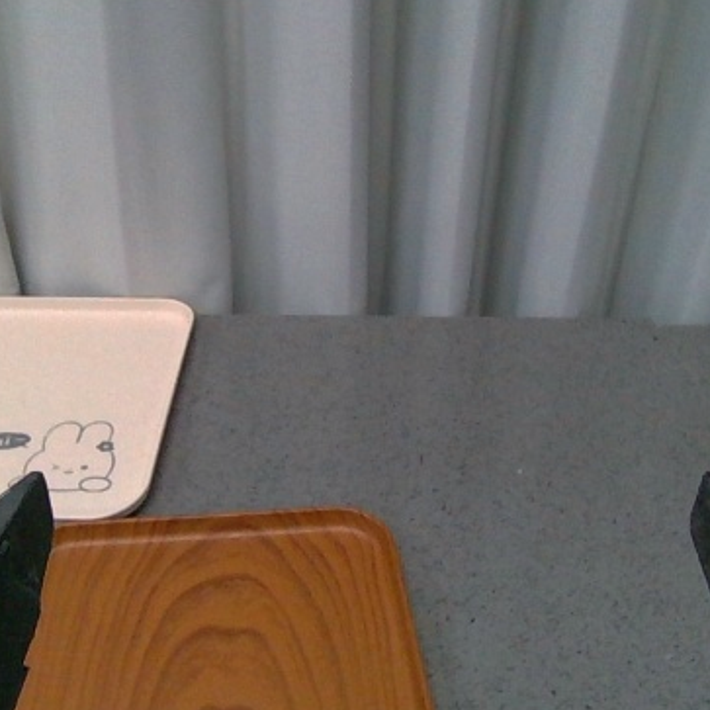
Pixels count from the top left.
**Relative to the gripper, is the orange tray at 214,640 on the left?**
yes

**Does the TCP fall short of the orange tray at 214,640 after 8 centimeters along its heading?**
yes

